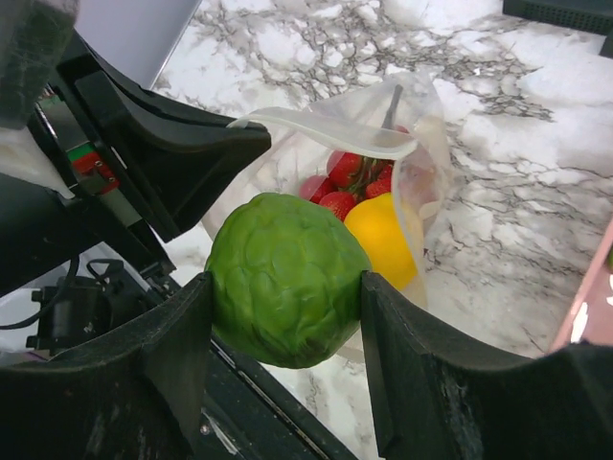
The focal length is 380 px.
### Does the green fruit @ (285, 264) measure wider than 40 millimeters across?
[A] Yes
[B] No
[A]

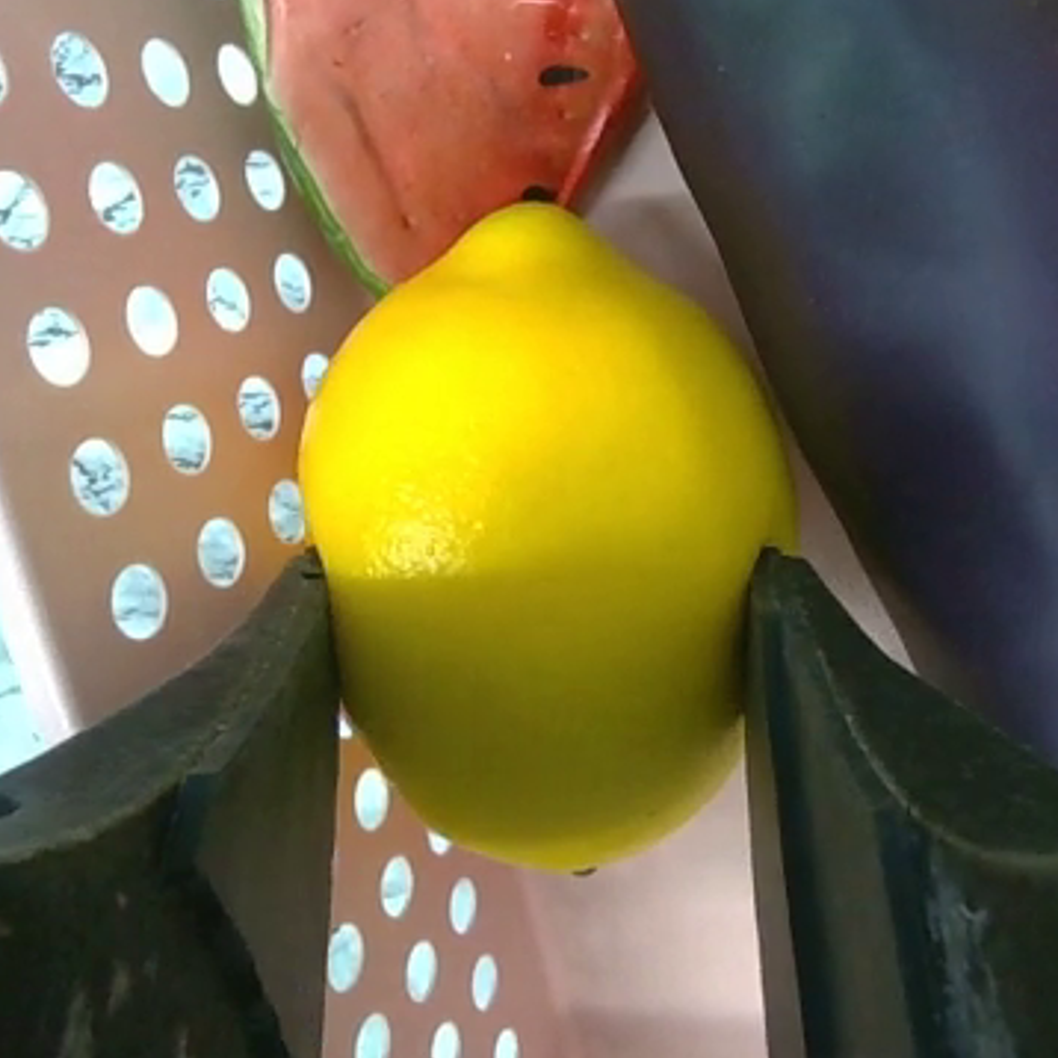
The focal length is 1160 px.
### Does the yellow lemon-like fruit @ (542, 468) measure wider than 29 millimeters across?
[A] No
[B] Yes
[B]

